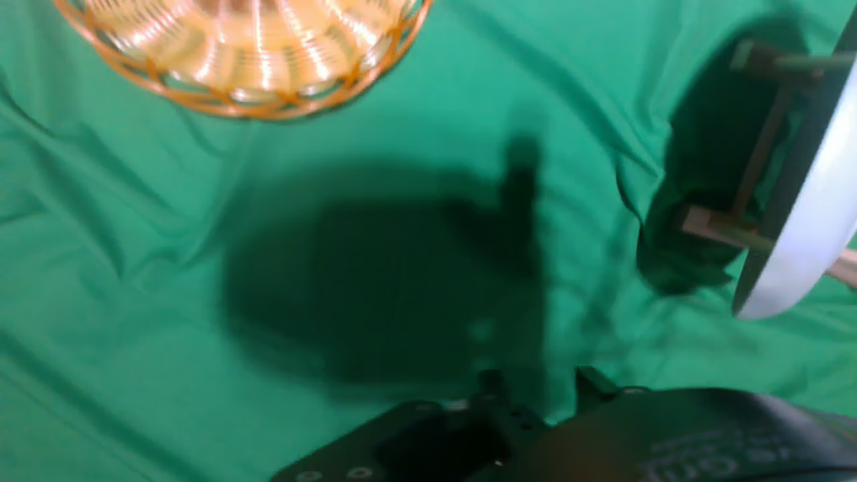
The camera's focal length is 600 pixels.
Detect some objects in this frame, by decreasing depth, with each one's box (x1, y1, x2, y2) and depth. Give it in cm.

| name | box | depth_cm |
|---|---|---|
| green cloth | [0, 0, 857, 482] | 40.1 |
| wooden plate stand | [678, 40, 857, 288] | 38.9 |
| wicker basket | [54, 0, 434, 120] | 36.0 |
| white plate | [732, 17, 857, 319] | 26.0 |

